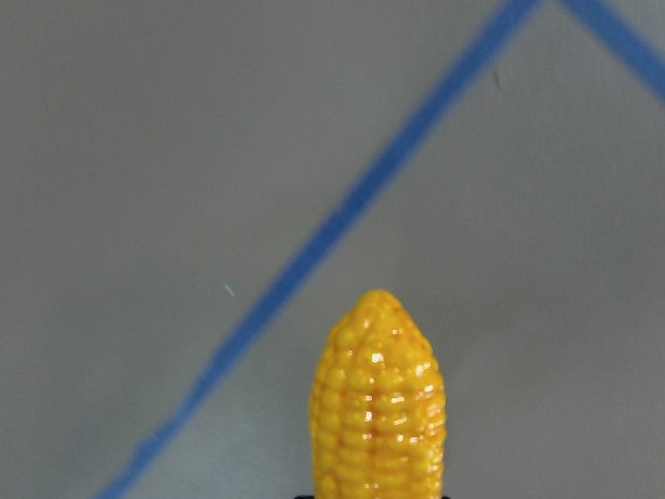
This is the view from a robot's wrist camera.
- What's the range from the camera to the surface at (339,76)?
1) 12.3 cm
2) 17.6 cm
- 2)
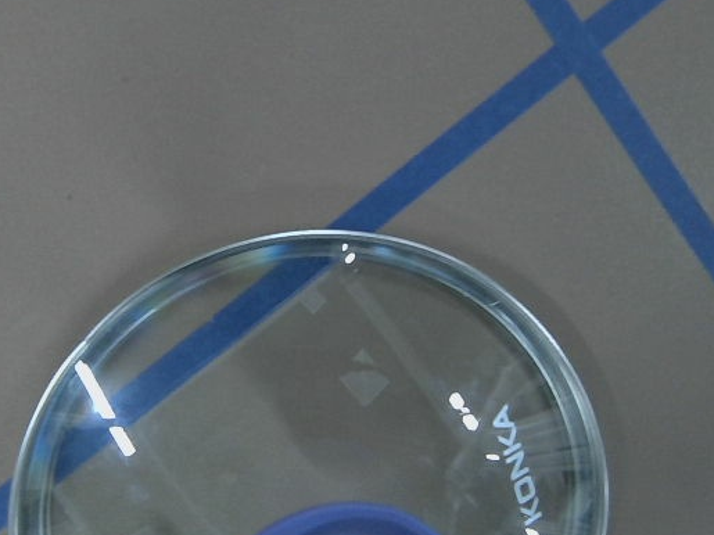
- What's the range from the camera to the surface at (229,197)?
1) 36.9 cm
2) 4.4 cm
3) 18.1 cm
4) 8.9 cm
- 3)
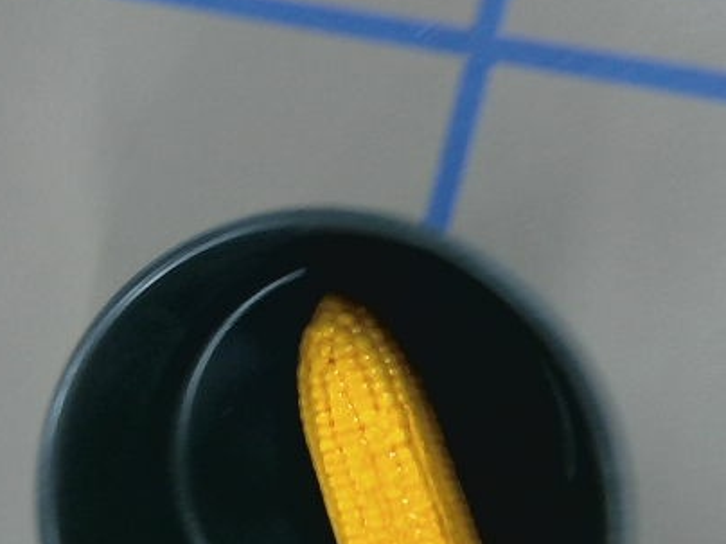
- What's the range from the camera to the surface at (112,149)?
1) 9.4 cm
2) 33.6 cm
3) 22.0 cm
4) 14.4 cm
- 2)
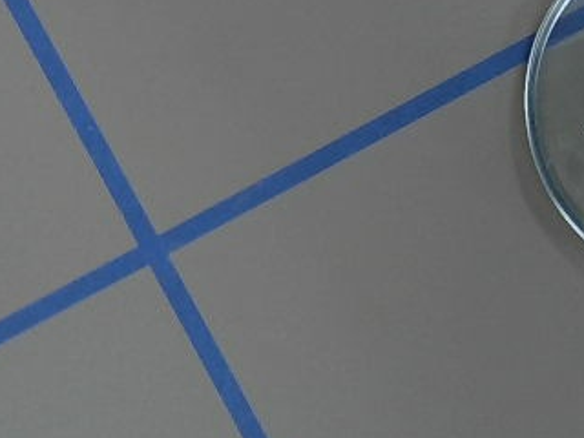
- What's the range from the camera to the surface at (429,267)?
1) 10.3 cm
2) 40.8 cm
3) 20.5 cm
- 2)
